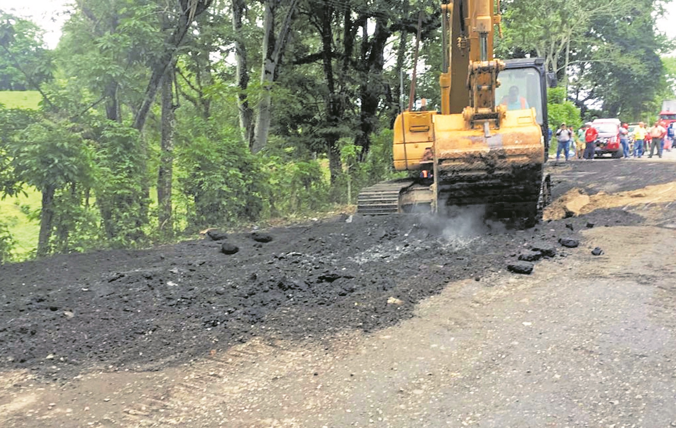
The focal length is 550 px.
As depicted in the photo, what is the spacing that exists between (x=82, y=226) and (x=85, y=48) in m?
4.43

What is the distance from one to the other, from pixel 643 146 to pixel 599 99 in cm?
2309

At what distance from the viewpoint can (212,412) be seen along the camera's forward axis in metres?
3.46

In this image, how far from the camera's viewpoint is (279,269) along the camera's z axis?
6418 millimetres

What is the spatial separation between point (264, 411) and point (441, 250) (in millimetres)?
4184

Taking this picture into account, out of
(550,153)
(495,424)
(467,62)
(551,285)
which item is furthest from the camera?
(550,153)

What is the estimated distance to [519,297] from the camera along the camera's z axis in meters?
5.32

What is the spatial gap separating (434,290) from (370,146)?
10.5m

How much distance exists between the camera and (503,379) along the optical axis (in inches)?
147

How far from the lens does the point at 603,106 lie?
1838 inches

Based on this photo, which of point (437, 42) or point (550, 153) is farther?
point (550, 153)

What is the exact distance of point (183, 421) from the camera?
3.37 m

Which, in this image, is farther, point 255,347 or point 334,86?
point 334,86

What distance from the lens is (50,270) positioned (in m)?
6.82

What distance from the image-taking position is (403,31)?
1692 centimetres

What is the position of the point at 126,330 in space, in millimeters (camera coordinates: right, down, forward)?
(-1811, 994, 4711)

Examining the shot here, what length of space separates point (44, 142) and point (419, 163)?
5.71 m

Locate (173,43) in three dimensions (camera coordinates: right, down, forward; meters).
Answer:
(-3.23, -3.36, 10.82)

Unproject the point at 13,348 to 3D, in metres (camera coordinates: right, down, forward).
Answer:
(-2.61, 1.08, 4.43)

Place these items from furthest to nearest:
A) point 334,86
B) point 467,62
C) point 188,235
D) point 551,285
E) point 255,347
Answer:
1. point 334,86
2. point 188,235
3. point 467,62
4. point 551,285
5. point 255,347

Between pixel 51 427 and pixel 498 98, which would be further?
pixel 498 98

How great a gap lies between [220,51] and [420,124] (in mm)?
6843

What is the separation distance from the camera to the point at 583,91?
46750 mm
